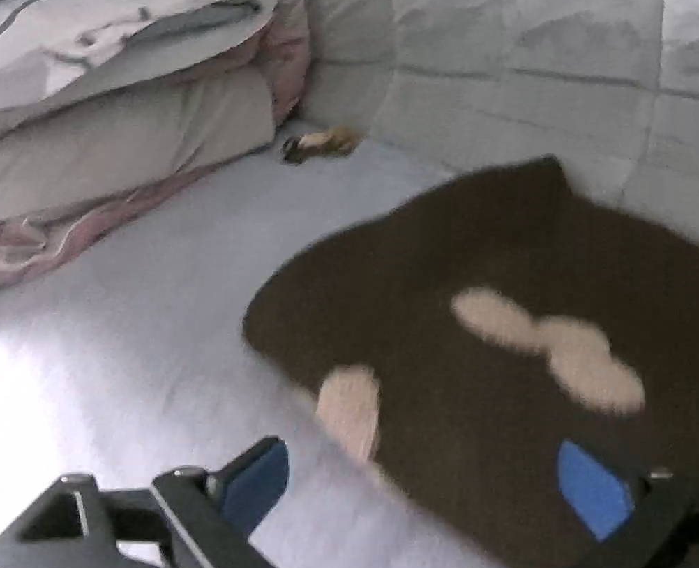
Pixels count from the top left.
Prompt: depth check: the grey quilt near 673,4 beyond the pale bed sheet near 115,360? (yes/no)
Response: No.

Prompt: what's the real distance the pale bed sheet near 115,360 to the grey quilt near 673,4
Answer in metres. Reply in plain English.
Response: A string stretched from the pale bed sheet near 115,360 to the grey quilt near 673,4 would measure 0.44 meters.

Prompt: How far off is the surface at 262,51 from whoever took this picture? Answer in metres. Reply in plain English.
Response: As far as I can tell, the surface at 262,51 is 0.57 meters from the camera.

Prompt: Camera-to-surface at 354,241 range? Answer in metres. Reply in plain English.
Response: The surface at 354,241 appears at a camera distance of 0.31 meters.

Prompt: Between the surface at 411,363 and the surface at 74,104, which is further from where the shot was taken? Reply in plain English.
Response: Out of the surface at 74,104 and the surface at 411,363, the one further from the camera is the surface at 74,104.

Prompt: Which is at a greater distance from the camera, the surface at 194,424 or the surface at 6,81? Reply in plain English.
Response: Seen from the camera, of the surface at 194,424 and the surface at 6,81 the further one is the surface at 6,81.

Prompt: If you measured straight from the surface at 6,81 to the surface at 262,51 with a ruler, what would you get? Answer in metres. Reply in plain English.
Response: The surface at 6,81 and the surface at 262,51 are 0.31 meters apart.

Prompt: Checking: how far is the surface at 443,177 from my camera right now? Answer in metres. Reply in plain English.
Response: As far as I can tell, the surface at 443,177 is 0.44 meters from the camera.

